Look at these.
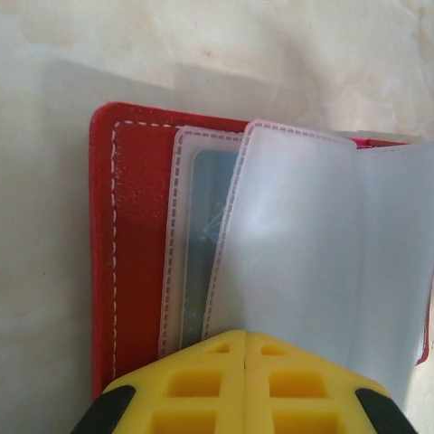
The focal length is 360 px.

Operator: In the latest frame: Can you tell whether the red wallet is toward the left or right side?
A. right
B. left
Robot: B.
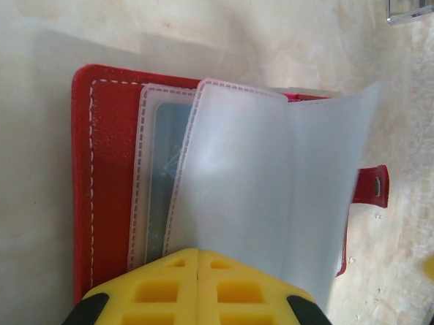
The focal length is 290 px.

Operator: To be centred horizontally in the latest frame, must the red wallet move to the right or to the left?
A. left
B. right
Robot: B.
